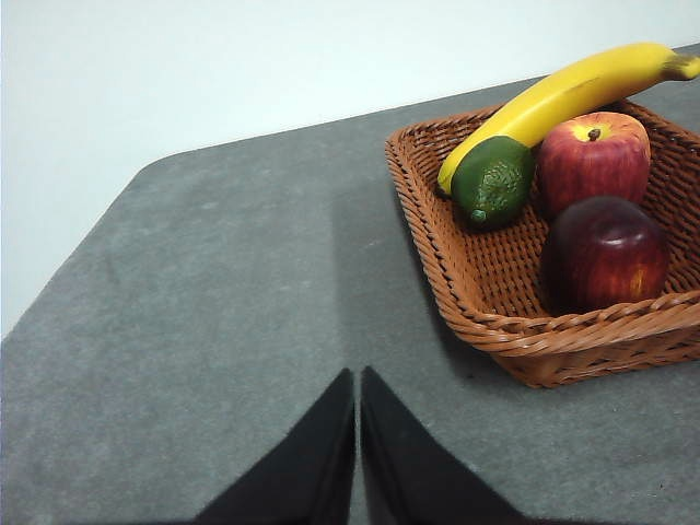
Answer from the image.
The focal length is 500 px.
Operator: What's the straight distance from the spot at (424, 146) over to the yellow banana at (569, 92) (centimeters)?
Robot: 12.1
Operator: Identify the one closer to the camera: the green fruit at (492, 181) or the dark maroon plum at (604, 255).
Robot: dark maroon plum
Operator: Which is further off, the brown wicker basket at (514, 334) or the red apple at (591, 159)?
Robot: red apple
